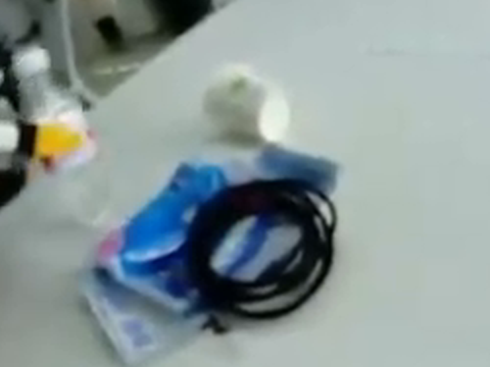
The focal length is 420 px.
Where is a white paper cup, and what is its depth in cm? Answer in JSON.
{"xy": [247, 108], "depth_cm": 37.5}
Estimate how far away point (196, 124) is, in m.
0.486
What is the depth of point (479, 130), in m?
0.297
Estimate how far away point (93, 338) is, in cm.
29.9
